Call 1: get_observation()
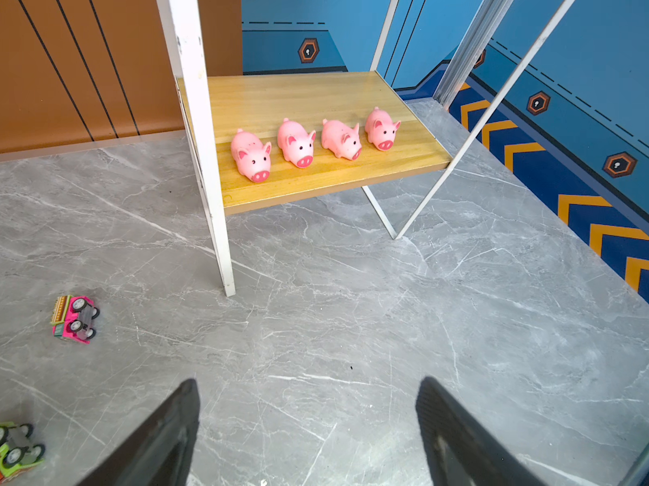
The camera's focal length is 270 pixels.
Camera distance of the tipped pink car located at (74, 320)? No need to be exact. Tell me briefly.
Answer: Approximately 11 inches.
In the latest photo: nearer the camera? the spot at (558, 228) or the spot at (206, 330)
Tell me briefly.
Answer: Closer: the spot at (206, 330)
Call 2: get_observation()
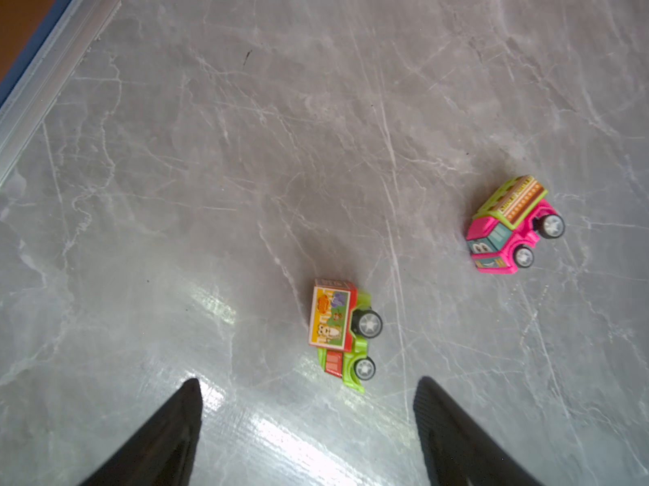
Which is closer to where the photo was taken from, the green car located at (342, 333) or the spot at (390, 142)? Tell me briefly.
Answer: The green car located at (342, 333) is nearer.
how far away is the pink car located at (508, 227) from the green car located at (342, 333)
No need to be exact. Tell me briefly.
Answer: Around 4 inches.
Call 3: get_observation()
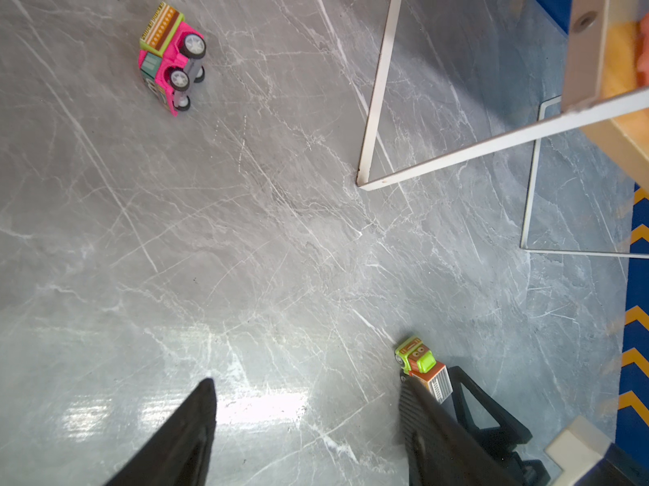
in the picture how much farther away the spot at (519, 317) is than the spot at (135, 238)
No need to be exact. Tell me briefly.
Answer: Around 9 inches, I think.
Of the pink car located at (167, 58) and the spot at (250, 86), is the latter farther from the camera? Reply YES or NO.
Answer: YES.
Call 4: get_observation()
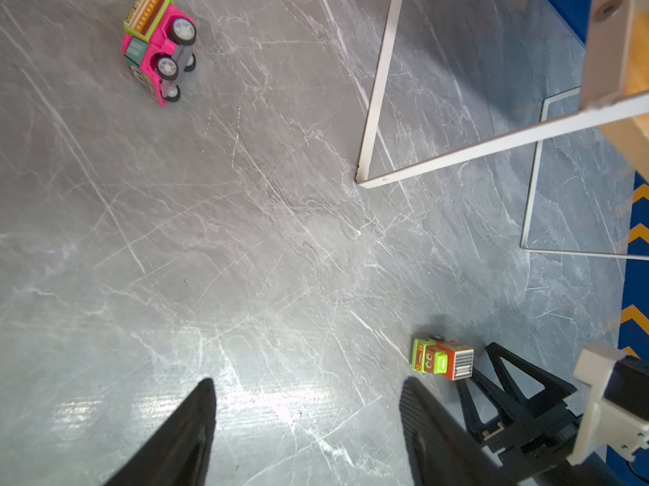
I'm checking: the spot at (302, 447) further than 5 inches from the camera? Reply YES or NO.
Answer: YES.
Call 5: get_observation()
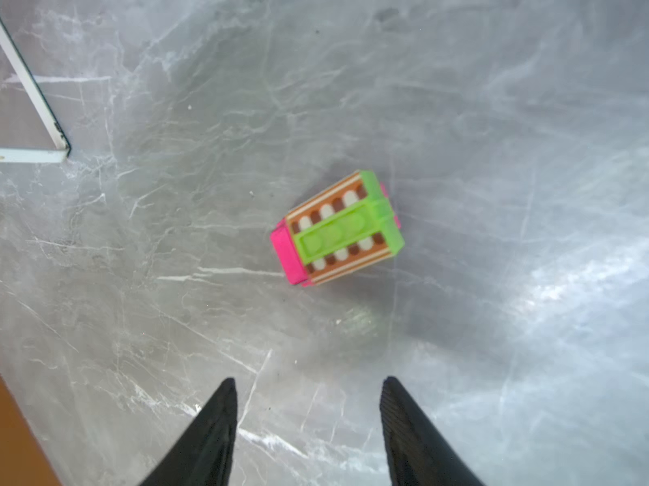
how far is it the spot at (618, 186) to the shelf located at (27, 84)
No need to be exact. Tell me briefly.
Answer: About 13 inches apart.
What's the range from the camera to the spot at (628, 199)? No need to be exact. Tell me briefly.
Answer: It's roughly 3 inches from the lens.
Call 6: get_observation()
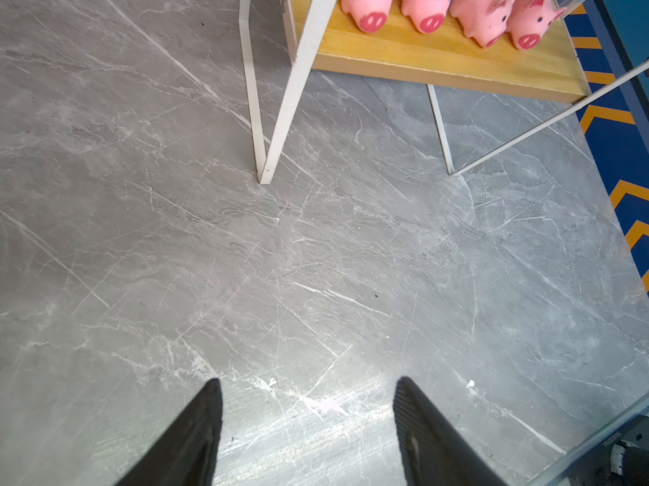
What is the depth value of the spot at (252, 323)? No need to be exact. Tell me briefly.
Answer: Estimated at 10 inches.
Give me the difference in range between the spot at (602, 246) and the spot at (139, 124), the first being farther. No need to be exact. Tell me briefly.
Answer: Something like 10 inches.
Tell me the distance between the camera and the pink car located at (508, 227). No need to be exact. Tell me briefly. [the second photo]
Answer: It's about 6 inches away.
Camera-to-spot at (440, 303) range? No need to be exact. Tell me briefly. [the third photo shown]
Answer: It's about 12 inches away.
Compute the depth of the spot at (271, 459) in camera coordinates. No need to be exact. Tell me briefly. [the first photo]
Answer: It's about 11 inches away.
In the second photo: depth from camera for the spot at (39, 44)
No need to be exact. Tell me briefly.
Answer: The depth is 6 inches.
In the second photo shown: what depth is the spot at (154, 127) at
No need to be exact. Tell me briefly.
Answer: Somewhere near 6 inches.
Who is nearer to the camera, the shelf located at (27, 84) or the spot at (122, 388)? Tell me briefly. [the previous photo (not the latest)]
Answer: Looks like the shelf located at (27, 84).
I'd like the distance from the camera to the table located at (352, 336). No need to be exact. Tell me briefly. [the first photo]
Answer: About 14 inches from the camera.
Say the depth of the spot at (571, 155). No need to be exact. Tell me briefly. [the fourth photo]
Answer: 18 inches or so.
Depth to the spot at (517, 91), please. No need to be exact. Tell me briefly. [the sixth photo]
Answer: It's 9 inches away.
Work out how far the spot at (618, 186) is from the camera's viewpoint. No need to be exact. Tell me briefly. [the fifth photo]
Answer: The camera is 3 inches from the spot at (618, 186).
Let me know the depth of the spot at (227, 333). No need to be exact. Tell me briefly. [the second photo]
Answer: Looks like 6 inches.
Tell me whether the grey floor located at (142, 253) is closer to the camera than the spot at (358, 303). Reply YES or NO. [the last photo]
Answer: YES.
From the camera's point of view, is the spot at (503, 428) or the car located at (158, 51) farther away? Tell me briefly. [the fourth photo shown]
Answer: I think the spot at (503, 428).
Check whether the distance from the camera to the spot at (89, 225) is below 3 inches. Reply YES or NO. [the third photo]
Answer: NO.
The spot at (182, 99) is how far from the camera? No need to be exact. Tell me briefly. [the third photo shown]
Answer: 7 inches from the camera.
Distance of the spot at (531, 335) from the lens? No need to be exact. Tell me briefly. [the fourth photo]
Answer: 16 inches from the camera.
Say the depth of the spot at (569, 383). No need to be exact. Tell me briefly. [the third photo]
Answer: Its depth is about 19 inches.
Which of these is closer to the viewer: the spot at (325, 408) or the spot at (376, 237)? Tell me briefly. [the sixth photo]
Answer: That's the spot at (325, 408).
